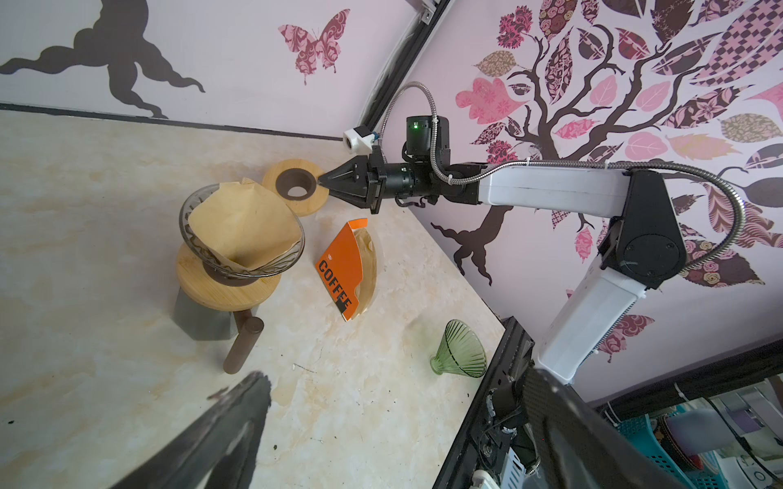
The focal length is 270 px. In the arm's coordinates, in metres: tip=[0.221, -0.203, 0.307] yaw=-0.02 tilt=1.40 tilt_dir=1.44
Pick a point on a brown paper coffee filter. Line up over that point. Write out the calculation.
Brown paper coffee filter: pixel (243, 223)
Where the gripper would land: below the image
Error right in the image ≈ -0.096 m
Error up in the image ≈ 0.198 m
Image right, in the arm's axes = (cos(yaw), sin(yaw)) = (cos(-0.02), sin(-0.02)) = (1.000, -0.020)
Image up, in the arm's axes = (-sin(yaw), cos(yaw)) = (0.020, 1.000)
Move = error right × image right + error up × image up = -0.096 × (1.000, -0.020) + 0.198 × (0.020, 1.000) = (-0.092, 0.200) m
Goal = tip + move = (0.221, -0.203) + (-0.092, 0.200) = (0.129, -0.003) m
Distance to move = √((-0.092)² + 0.200²) = 0.220 m
Already lined up (within 0.02 m)? 0.220 ≥ 0.02, so no
